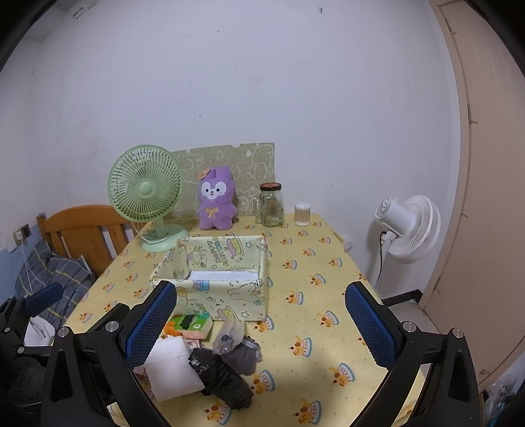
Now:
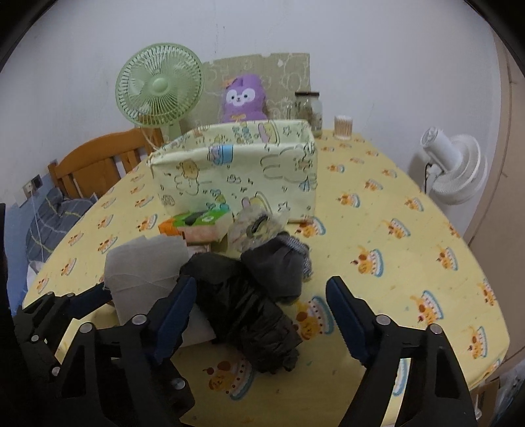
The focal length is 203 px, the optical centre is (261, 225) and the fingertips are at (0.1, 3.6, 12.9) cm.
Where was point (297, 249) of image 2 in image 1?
[251, 347]
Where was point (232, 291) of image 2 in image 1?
[216, 369]
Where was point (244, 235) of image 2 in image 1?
[219, 341]
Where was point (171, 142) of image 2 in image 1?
[162, 258]
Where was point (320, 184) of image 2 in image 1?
[274, 285]
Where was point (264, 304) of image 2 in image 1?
[233, 376]
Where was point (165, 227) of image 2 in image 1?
[169, 329]
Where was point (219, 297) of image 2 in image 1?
[210, 372]
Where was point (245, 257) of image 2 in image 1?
[221, 355]
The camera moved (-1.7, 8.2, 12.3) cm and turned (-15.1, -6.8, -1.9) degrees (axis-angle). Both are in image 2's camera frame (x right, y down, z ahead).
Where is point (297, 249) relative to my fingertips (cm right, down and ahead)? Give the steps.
In image 1: (251, 347)
Lens distortion: too large to triangulate
Depth by eye: about 16.3 cm
Right of the camera = (x - centre x) * depth / focal length = (297 - 261) * 16.3 / 203 = 2.9 cm
Down from the camera = (y - centre y) * depth / focal length = (249 - 225) * 16.3 / 203 = 1.9 cm
Offset = (right, down, depth) - fingertips = (2.9, 1.9, 16.3) - (0.1, 3.6, 12.9) = (2.8, -1.7, 3.4) cm
Between the fingers? no
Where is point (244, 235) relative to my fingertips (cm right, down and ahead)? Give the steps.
In image 1: (219, 341)
Lens distortion: too large to triangulate
Depth by eye: about 15.9 cm
Right of the camera = (x - centre x) * depth / focal length = (244 - 261) * 15.9 / 203 = -1.3 cm
Down from the camera = (y - centre y) * depth / focal length = (235 - 225) * 15.9 / 203 = 0.8 cm
Offset = (right, down, depth) - fingertips = (-1.3, 0.8, 15.9) - (0.1, 3.6, 12.9) = (-1.4, -2.8, 3.0) cm
Between the fingers? no
